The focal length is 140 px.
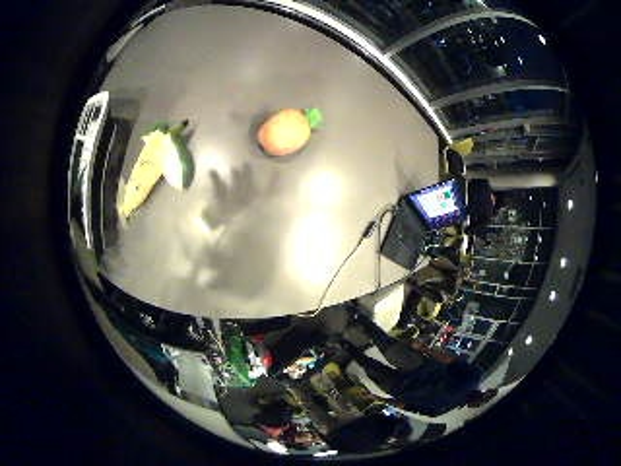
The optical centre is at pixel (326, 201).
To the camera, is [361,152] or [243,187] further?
[361,152]

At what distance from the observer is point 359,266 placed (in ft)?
1.480

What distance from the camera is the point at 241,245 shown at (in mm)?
269

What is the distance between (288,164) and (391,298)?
4.982ft

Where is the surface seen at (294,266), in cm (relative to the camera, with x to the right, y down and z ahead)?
(-8.7, 17.7, 33.1)

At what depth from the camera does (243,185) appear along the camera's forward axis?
0.275 meters

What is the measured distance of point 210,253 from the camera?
23.1 centimetres

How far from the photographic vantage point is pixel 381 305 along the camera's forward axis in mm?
1082

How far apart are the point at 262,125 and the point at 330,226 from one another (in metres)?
0.292

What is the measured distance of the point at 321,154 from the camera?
37.5 centimetres

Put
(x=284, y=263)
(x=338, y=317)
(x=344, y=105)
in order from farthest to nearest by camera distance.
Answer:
1. (x=338, y=317)
2. (x=344, y=105)
3. (x=284, y=263)

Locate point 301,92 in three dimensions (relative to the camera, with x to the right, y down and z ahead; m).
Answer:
(-0.075, -0.277, 0.341)

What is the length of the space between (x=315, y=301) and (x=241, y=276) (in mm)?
221

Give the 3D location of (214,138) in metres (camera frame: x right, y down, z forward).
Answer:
(-0.236, -0.115, 0.238)

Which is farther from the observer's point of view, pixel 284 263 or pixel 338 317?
pixel 338 317

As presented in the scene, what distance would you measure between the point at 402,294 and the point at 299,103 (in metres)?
1.814

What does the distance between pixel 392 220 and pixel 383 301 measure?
106.9cm

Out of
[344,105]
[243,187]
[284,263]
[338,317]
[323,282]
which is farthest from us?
[338,317]

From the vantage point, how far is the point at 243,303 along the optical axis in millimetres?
257

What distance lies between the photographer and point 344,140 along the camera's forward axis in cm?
41.8

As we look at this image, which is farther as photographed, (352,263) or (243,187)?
(352,263)

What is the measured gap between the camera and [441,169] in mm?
2121

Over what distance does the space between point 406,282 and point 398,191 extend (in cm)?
166.0
